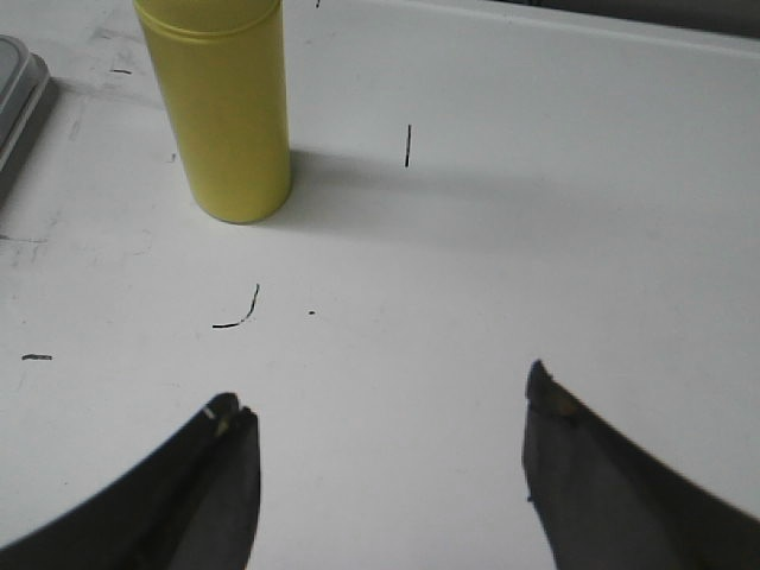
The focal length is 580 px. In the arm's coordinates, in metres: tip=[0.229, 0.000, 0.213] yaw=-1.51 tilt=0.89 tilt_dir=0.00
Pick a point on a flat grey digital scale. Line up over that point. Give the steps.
Flat grey digital scale: at (18, 101)
Where the gripper would land: (359, 543)
Error right in the picture ≈ -0.211 m
Error up in the picture ≈ 0.242 m
Picture right, in the arm's axes = (cos(yaw), sin(yaw)) = (cos(-1.51), sin(-1.51)) = (0.061, -0.998)
Picture up, in the arm's axes = (-sin(yaw), cos(yaw)) = (0.998, 0.061)
Move = error right · picture right + error up · picture up = -0.211 · (0.061, -0.998) + 0.242 · (0.998, 0.061) = (0.229, 0.225) m
Target = tip + move = (0.229, 0.000) + (0.229, 0.225) = (0.458, 0.225) m
Length of the move = √(0.229² + 0.225²) = 0.321 m
Lined up before the move (within 0.02 m)? 0.321 ≥ 0.02, so no
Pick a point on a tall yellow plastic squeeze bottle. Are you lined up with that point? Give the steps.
Tall yellow plastic squeeze bottle: at (216, 106)
Where the gripper would land: (359, 543)
Error right in the picture ≈ -0.072 m
Error up in the picture ≈ 0.177 m
Picture right, in the arm's axes = (cos(yaw), sin(yaw)) = (cos(-1.51), sin(-1.51)) = (0.061, -0.998)
Picture up, in the arm's axes = (-sin(yaw), cos(yaw)) = (0.998, 0.061)
Move = error right · picture right + error up · picture up = -0.072 · (0.061, -0.998) + 0.177 · (0.998, 0.061) = (0.172, 0.083) m
Target = tip + move = (0.229, 0.000) + (0.172, 0.083) = (0.401, 0.083) m
Length of the move = √(0.172² + 0.083²) = 0.191 m
Lined up (within 0.02 m)? 0.191 ≥ 0.02, so no
